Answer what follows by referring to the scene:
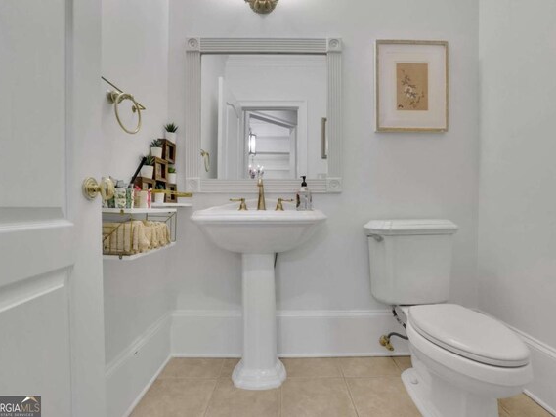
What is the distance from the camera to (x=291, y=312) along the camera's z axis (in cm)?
166

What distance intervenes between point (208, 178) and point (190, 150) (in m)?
0.19

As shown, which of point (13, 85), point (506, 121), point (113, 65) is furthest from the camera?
point (506, 121)

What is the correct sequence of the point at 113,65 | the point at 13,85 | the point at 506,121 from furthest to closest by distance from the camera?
the point at 506,121 → the point at 113,65 → the point at 13,85

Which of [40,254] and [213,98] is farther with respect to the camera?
[213,98]

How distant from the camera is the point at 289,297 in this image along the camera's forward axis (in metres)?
1.67

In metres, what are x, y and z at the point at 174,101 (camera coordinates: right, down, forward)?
(-0.60, -0.63, 1.69)

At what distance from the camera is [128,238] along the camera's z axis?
3.39 feet

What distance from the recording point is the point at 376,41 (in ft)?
5.37

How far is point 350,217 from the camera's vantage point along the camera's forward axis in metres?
1.66

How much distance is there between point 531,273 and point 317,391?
3.80 ft

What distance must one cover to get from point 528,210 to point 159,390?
6.47 feet

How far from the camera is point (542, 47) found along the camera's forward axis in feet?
4.06

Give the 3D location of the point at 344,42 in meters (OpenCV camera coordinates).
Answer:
(0.40, -0.98, 1.65)

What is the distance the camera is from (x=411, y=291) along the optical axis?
1.41 meters

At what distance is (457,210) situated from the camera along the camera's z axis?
5.40ft

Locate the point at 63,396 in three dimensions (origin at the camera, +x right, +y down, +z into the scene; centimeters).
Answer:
(-44, 39, 61)

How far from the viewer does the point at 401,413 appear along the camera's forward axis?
3.87ft

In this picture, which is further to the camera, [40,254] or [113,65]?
[113,65]

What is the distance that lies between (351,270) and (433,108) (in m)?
1.08

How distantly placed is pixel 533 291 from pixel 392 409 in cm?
85

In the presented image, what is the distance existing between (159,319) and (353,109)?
161cm

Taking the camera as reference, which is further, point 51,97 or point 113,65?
point 113,65
